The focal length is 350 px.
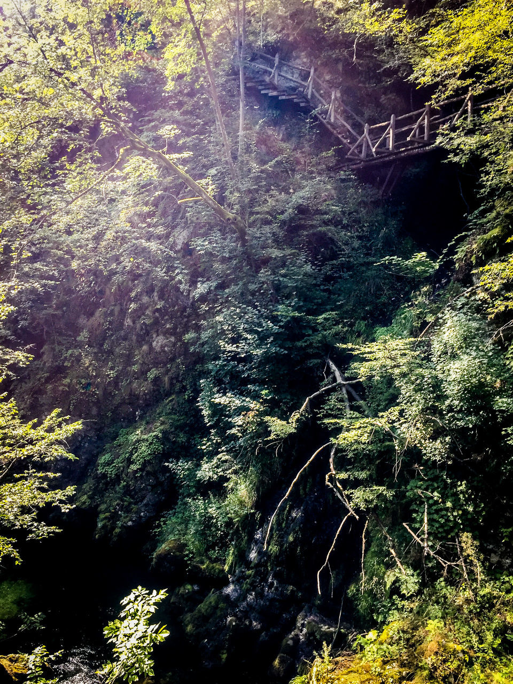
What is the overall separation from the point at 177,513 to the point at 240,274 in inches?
258

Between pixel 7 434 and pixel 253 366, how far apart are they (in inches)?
206

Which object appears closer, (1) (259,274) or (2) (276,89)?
(1) (259,274)

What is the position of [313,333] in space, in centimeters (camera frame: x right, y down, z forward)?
(135, -21, 832)

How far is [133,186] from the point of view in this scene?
1262 cm

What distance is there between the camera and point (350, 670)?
4.52 meters

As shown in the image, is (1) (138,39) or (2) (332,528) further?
(1) (138,39)

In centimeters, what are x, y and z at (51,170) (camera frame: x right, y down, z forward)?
(-932, -777, 1594)

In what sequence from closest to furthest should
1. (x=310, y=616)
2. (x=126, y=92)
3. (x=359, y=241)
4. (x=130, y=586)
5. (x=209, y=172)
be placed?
(x=310, y=616) → (x=130, y=586) → (x=359, y=241) → (x=209, y=172) → (x=126, y=92)

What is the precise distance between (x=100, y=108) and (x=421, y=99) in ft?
33.6

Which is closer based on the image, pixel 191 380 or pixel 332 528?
pixel 332 528

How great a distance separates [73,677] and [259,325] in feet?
25.1

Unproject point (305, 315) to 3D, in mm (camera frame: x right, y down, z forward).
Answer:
(1133, -626, 8141)

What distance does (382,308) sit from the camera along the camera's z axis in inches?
339

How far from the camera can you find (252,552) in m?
6.95

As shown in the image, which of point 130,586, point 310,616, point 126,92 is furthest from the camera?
point 126,92

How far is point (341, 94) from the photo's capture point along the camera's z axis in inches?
512

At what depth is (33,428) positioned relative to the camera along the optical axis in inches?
489

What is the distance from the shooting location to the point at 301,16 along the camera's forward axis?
13.4 metres

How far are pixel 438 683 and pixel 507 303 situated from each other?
4467 mm

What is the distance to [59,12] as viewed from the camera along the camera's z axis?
8.80 metres

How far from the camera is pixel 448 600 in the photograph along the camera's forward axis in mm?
4398

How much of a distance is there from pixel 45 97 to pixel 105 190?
106 inches
